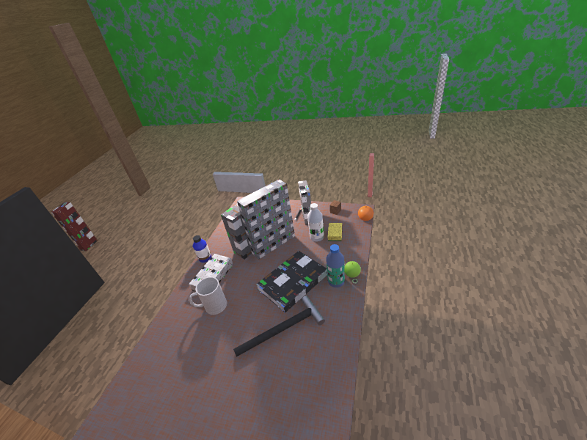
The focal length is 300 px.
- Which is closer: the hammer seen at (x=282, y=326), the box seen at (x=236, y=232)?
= hammer
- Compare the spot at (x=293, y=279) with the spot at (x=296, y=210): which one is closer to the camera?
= spot at (x=293, y=279)
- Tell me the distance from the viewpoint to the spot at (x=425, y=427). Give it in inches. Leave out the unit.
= 54.9
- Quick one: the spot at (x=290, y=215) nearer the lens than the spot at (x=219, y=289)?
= nope
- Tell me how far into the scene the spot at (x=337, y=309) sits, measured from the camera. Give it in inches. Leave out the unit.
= 40.2
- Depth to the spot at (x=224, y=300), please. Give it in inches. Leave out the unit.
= 42.3
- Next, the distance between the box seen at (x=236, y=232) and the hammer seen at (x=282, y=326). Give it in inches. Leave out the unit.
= 15.7
